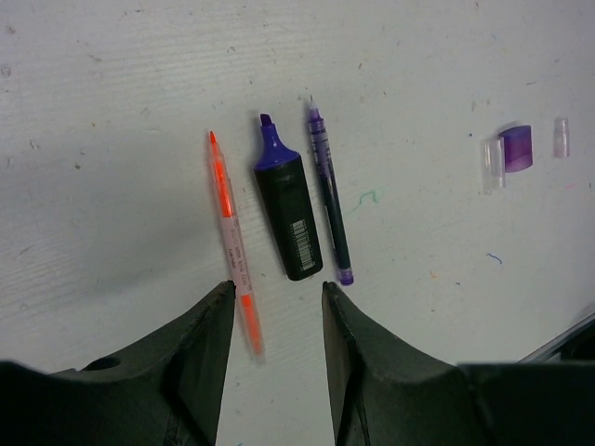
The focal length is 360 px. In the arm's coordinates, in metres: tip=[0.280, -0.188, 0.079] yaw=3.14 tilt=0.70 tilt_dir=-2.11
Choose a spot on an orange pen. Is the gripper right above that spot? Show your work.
Orange pen: at (230, 223)
Spot straight below the gripper: (242, 242)
Error right in the picture ≈ -0.006 m
Error up in the picture ≈ 0.012 m
Picture right, in the arm's axes = (cos(yaw), sin(yaw)) = (cos(3.14), sin(3.14)) = (-1.000, 0.002)
Picture up, in the arm's axes = (-sin(yaw), cos(yaw)) = (-0.002, -1.000)
Move = error right * picture right + error up * picture up = -0.006 * (-1.000, 0.002) + 0.012 * (-0.002, -1.000) = (0.006, -0.012) m
Target = tip + move = (0.280, -0.188) + (0.006, -0.012) = (0.286, -0.200) m
Distance to move = sqrt(0.006^2 + (-0.012)^2) = 0.013 m
Lined up (within 0.02 m)? 0.013 < 0.02, so yes
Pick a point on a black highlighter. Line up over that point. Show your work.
Black highlighter: at (280, 167)
Spot straight below the gripper: (242, 242)
Error right in the picture ≈ 0.020 m
Error up in the picture ≈ 0.042 m
Picture right, in the arm's axes = (cos(yaw), sin(yaw)) = (cos(3.14), sin(3.14)) = (-1.000, 0.002)
Picture up, in the arm's axes = (-sin(yaw), cos(yaw)) = (-0.002, -1.000)
Move = error right * picture right + error up * picture up = 0.020 * (-1.000, 0.002) + 0.042 * (-0.002, -1.000) = (-0.020, -0.042) m
Target = tip + move = (0.280, -0.188) + (-0.020, -0.042) = (0.260, -0.230) m
Distance to move = sqrt((-0.020)^2 + (-0.042)^2) = 0.047 m
Already lined up (within 0.02 m)? 0.047 >= 0.02, so no
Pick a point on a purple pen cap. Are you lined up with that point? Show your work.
Purple pen cap: at (517, 137)
Spot straight below the gripper: (242, 242)
Error right in the picture ≈ 0.216 m
Error up in the picture ≈ 0.058 m
Picture right, in the arm's axes = (cos(yaw), sin(yaw)) = (cos(3.14), sin(3.14)) = (-1.000, 0.002)
Picture up, in the arm's axes = (-sin(yaw), cos(yaw)) = (-0.002, -1.000)
Move = error right * picture right + error up * picture up = 0.216 * (-1.000, 0.002) + 0.058 * (-0.002, -1.000) = (-0.216, -0.058) m
Target = tip + move = (0.280, -0.188) + (-0.216, -0.058) = (0.064, -0.246) m
Distance to move = sqrt((-0.216)^2 + (-0.058)^2) = 0.224 m
Lined up (within 0.02 m)? 0.224 >= 0.02, so no
